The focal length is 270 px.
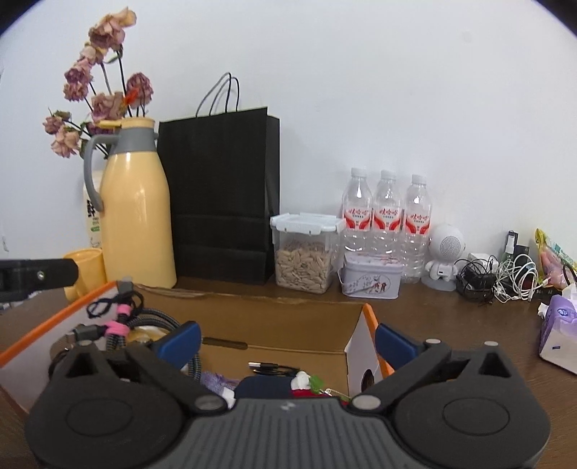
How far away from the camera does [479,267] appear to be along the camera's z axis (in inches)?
18.49

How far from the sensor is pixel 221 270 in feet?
1.692

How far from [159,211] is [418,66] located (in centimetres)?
61.7

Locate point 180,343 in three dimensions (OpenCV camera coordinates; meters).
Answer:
(-0.047, 0.036, 0.105)

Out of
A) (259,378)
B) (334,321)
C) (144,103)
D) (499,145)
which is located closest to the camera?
(259,378)

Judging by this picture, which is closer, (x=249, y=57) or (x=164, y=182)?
(x=164, y=182)

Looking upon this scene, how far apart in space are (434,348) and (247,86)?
24.31 inches

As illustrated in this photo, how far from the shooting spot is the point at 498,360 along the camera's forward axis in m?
0.065

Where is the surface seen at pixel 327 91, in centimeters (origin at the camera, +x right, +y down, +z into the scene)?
(8.2, -36.1, 48.7)

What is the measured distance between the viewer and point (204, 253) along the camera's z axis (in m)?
0.515

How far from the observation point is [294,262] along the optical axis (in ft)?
1.547

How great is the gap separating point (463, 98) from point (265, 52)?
46.5 centimetres

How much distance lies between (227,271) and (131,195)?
23.4 centimetres

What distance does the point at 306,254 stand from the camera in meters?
0.461

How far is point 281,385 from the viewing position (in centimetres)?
21.8

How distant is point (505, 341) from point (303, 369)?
323 millimetres

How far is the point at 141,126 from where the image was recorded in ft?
1.197

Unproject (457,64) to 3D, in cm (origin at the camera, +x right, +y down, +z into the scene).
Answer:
(39.1, -45.6, 40.4)

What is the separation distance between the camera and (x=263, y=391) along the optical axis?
0.211 meters

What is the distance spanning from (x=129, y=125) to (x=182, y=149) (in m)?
0.139

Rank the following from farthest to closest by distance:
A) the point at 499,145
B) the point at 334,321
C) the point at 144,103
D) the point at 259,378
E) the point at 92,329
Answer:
the point at 499,145 → the point at 144,103 → the point at 334,321 → the point at 259,378 → the point at 92,329

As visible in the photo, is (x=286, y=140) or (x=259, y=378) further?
(x=286, y=140)

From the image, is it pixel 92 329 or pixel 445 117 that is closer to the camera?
pixel 92 329
